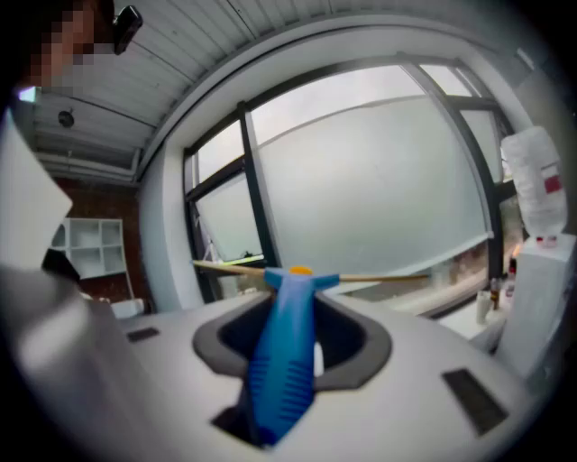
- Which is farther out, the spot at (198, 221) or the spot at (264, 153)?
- the spot at (198, 221)
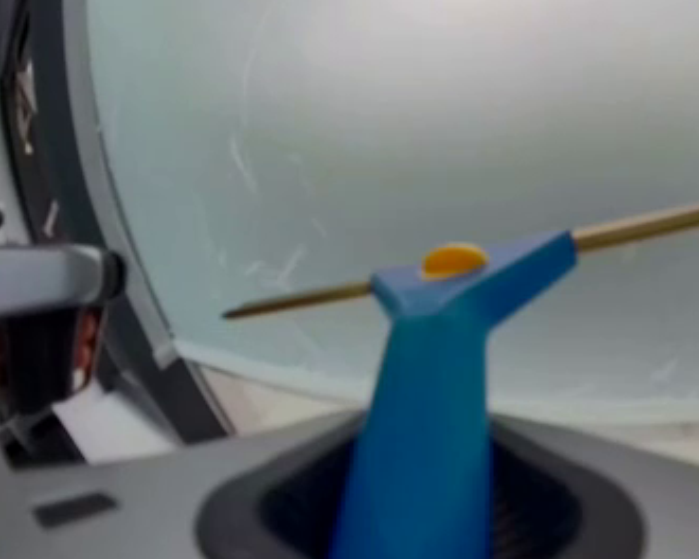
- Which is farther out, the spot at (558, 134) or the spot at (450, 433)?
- the spot at (558, 134)
